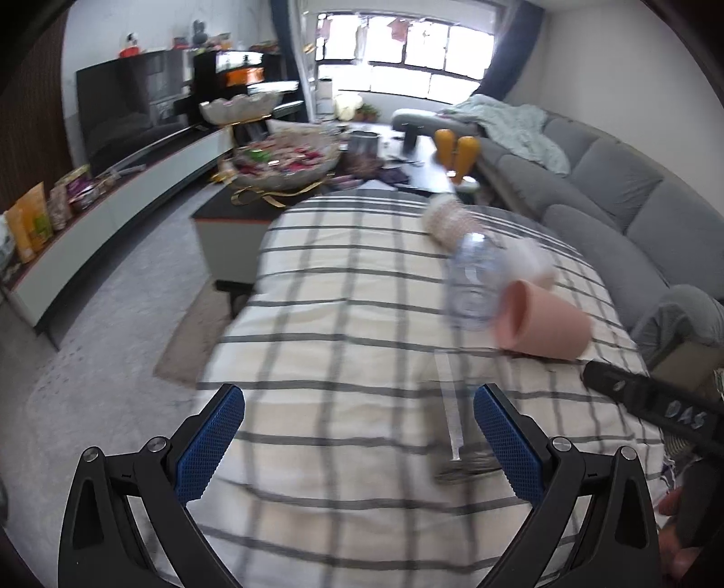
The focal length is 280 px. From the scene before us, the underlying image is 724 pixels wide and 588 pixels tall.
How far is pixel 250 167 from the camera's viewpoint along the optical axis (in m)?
0.570

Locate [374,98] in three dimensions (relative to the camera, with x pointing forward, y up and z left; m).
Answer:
(3.678, 3.472, -0.252)

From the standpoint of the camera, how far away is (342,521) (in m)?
0.154

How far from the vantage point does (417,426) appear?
211 mm

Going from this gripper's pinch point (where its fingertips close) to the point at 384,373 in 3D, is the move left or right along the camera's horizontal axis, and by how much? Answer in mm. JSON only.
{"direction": "right", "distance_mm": 23}

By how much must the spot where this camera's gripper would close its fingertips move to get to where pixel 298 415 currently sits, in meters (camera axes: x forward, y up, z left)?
(0.080, -0.054, 0.049)

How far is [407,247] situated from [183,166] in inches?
69.85

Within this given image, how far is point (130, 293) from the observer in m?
0.940

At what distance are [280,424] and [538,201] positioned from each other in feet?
4.386

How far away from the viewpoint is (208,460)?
0.232ft

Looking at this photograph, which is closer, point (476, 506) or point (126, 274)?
point (476, 506)

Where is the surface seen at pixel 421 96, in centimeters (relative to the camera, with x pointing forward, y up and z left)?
(356.1, 351.4, -103.4)

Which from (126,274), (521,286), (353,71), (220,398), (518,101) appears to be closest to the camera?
(220,398)

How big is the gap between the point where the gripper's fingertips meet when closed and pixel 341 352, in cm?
12.7

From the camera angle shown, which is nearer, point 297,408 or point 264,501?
point 264,501

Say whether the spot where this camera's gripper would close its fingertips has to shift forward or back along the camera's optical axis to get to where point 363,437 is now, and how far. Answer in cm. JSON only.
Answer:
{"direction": "forward", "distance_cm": 7.1}

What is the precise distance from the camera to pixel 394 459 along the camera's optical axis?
0.190 m

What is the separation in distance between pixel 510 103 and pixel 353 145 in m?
2.967

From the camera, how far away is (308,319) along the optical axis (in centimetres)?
28.0

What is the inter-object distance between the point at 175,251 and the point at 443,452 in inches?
56.42

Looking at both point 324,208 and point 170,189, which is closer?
point 324,208

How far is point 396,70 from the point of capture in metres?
3.269

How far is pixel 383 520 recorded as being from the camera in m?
0.156

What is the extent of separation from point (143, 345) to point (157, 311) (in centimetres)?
16.6

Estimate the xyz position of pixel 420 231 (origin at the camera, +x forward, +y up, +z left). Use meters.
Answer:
(0.416, 0.118, -0.096)

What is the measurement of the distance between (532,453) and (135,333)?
117.7 cm

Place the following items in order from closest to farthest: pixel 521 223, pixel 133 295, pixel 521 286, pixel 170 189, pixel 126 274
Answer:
pixel 521 286 → pixel 521 223 → pixel 133 295 → pixel 126 274 → pixel 170 189
